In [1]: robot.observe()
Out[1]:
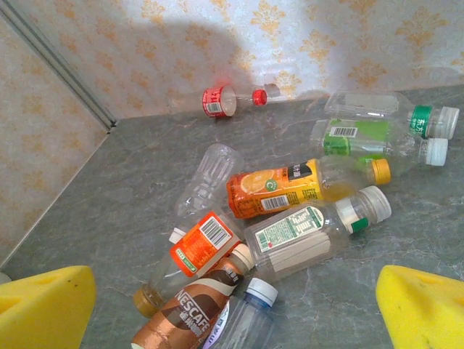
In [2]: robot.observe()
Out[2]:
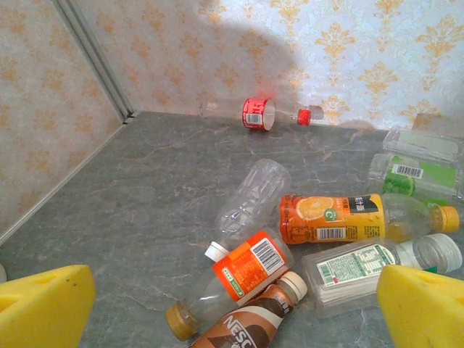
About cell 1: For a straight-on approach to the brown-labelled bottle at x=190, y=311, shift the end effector 4.8 cm left and 19.1 cm down.
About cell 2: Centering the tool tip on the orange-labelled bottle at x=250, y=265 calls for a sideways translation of 1.7 cm right.
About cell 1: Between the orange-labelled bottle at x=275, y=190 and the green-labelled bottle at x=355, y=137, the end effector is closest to the orange-labelled bottle.
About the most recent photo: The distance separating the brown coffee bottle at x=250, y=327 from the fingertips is 22.0 cm.
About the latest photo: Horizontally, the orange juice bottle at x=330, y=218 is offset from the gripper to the right.
